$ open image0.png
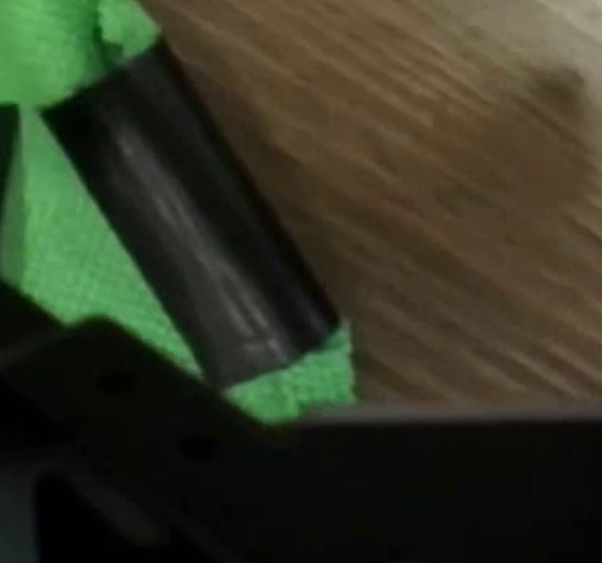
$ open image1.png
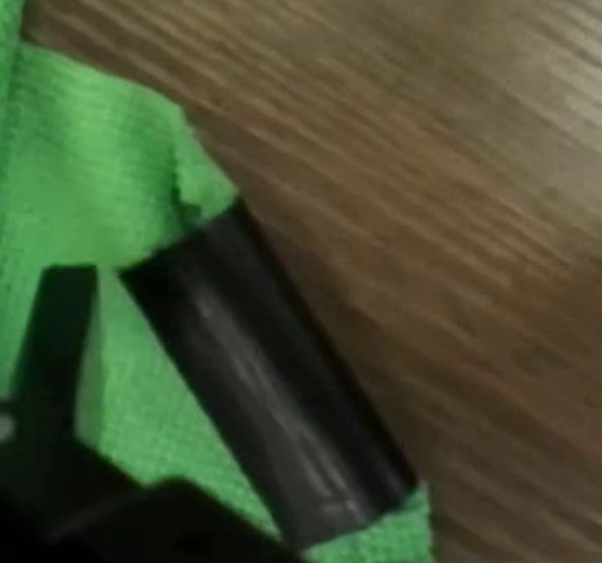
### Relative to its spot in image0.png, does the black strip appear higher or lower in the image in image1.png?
Lower.

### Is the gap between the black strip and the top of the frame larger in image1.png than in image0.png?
Yes.

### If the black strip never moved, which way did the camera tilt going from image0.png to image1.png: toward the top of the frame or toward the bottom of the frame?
Toward the top of the frame.

